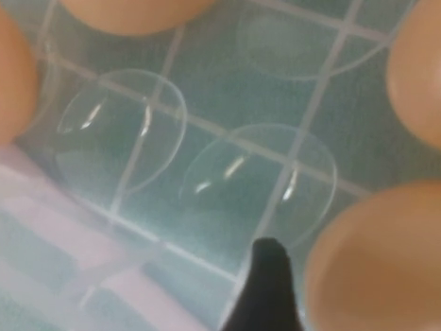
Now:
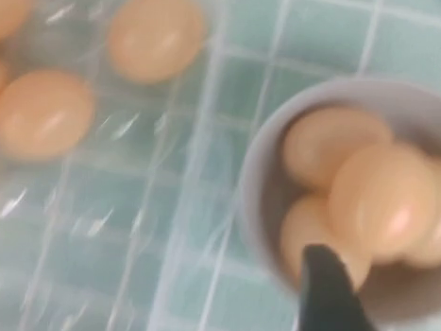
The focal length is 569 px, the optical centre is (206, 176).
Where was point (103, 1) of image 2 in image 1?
out of view
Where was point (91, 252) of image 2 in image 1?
out of view
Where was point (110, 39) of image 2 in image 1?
out of view
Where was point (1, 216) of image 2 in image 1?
out of view
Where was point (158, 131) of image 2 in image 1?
out of view
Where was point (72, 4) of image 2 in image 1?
out of view
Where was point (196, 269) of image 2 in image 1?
out of view
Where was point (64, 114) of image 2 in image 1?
out of view
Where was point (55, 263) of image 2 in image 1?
out of view
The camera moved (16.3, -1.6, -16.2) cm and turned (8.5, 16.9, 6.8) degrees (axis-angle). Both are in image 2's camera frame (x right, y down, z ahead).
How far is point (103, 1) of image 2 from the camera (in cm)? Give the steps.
Match in image 1: out of view, so can't triangulate
Estimated depth ≈ 31.9 cm
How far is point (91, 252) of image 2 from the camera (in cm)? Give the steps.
Match in image 1: out of view, so can't triangulate
Estimated depth ≈ 31.6 cm
